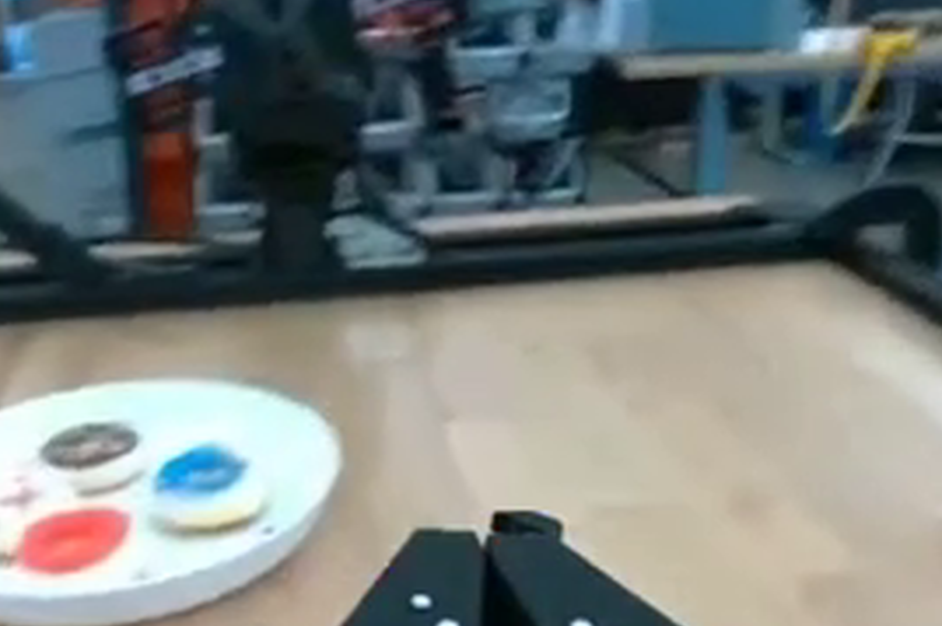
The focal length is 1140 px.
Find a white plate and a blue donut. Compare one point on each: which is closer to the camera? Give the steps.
White plate: at (169, 571), depth: about 42.1 cm
Blue donut: at (201, 473), depth: about 48.1 cm
Comparison: 42.1 < 48.1
Closer: white plate
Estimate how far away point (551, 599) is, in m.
0.086
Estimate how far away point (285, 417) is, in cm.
52.0
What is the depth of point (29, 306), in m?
0.733
